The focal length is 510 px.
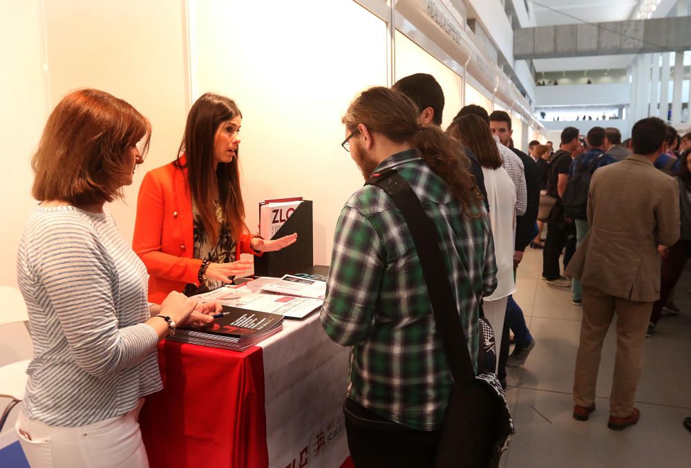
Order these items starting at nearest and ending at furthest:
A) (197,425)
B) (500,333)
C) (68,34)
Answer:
(197,425) < (68,34) < (500,333)

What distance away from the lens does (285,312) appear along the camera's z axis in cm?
149

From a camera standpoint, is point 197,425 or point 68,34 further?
point 68,34

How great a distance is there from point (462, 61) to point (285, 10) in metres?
4.37

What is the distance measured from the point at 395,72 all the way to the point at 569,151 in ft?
8.70

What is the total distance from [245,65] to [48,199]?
1.74 metres

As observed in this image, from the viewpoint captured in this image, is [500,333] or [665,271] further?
[665,271]

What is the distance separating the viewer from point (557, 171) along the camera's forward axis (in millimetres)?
5668

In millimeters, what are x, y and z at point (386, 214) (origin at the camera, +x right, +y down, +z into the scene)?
(90, -43, 1117)

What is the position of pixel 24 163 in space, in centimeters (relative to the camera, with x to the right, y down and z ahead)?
(-120, -26, 191)

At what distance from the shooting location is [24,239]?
103cm

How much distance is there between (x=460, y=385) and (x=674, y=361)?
10.8 ft

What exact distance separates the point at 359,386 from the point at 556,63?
1087 inches

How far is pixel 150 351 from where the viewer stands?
3.79 feet

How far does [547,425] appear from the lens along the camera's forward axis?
2.79 m

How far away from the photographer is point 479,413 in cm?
116

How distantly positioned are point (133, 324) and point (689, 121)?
39.9 feet

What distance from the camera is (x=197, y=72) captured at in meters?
2.34

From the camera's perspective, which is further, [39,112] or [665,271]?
[665,271]

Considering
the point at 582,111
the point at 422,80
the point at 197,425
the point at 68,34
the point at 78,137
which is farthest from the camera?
the point at 582,111

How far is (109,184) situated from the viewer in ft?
3.68

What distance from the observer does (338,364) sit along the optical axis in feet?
5.74

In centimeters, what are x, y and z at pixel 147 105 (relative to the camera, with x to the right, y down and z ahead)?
(-84, -55, 216)
